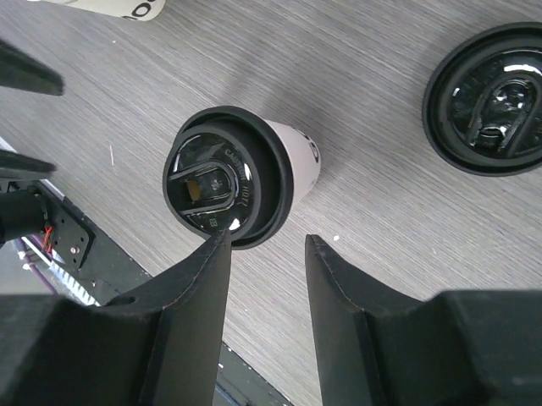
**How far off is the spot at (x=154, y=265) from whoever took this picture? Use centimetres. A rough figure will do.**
40 centimetres

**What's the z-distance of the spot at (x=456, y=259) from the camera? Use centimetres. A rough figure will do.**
26 centimetres

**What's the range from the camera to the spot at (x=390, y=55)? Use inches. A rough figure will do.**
10 inches

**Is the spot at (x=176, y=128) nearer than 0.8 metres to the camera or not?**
yes

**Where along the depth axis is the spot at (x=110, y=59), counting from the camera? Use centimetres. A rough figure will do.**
36 centimetres

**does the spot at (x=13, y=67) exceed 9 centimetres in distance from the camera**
yes

